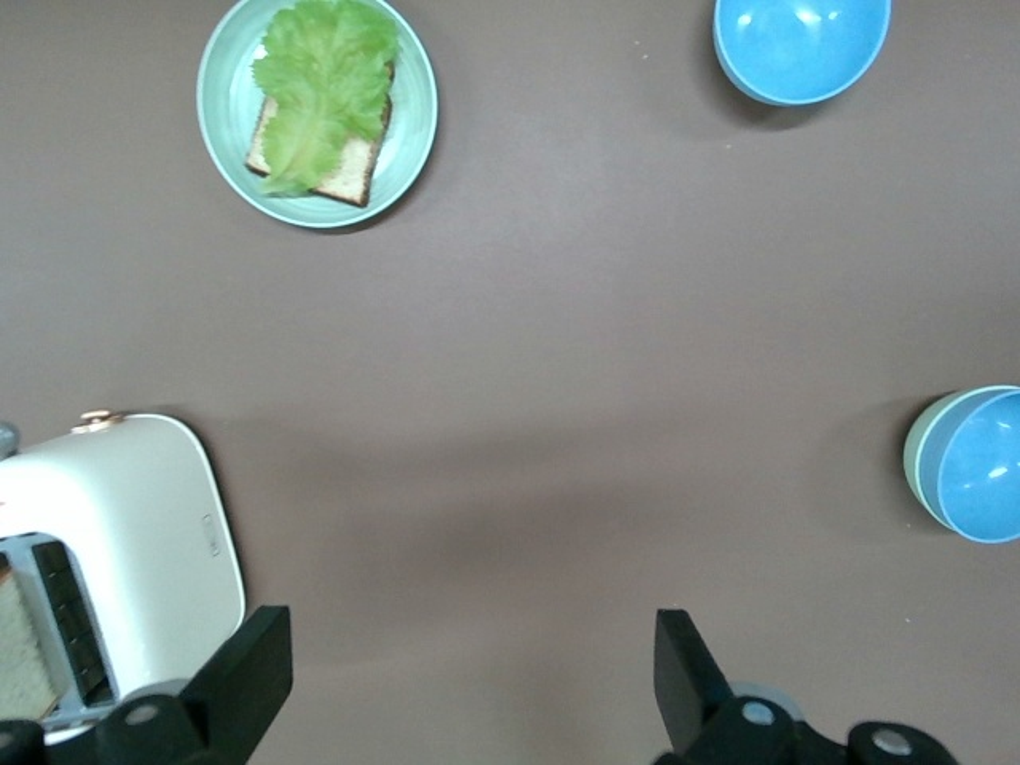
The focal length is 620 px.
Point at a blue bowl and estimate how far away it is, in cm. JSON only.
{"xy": [980, 466], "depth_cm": 56.1}
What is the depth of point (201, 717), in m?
0.111
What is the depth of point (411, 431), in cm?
57.5
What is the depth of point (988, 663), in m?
0.601
